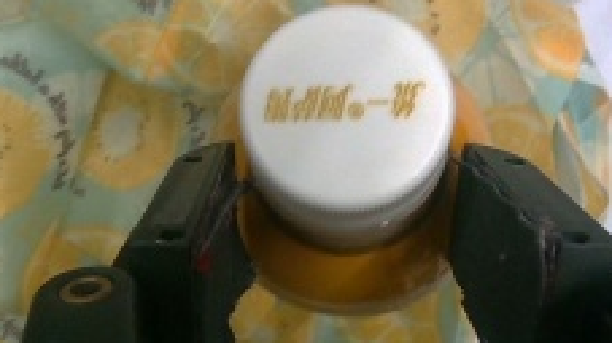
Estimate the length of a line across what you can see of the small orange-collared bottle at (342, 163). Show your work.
Physical size: about 5.4 cm
Endpoints: (301, 302), (387, 15)
Size in pixels = sqrt((387 - 301)^2 + (302 - 15)^2) = 300 px
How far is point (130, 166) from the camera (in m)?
0.236
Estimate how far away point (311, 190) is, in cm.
8.8
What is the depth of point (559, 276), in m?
0.073
